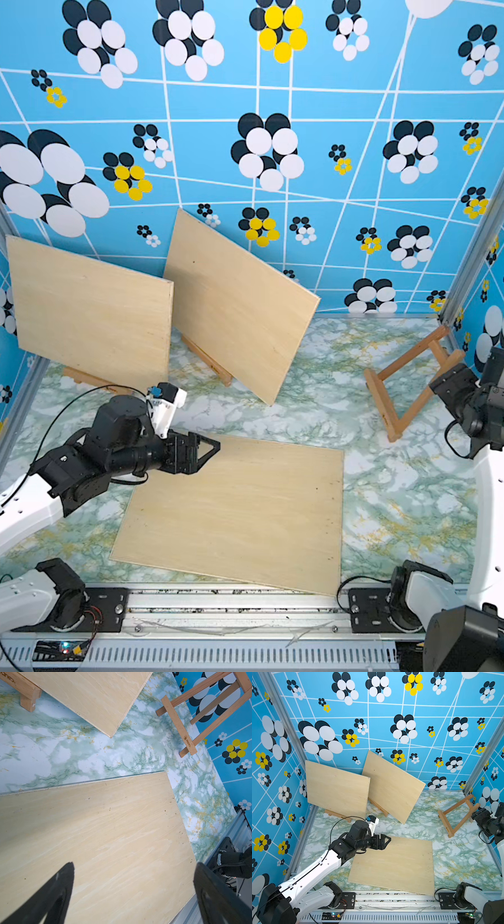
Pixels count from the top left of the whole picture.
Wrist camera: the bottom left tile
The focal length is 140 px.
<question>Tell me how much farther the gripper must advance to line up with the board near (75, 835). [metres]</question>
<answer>0.120 metres</answer>
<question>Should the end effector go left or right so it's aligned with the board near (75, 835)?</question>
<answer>Left</answer>
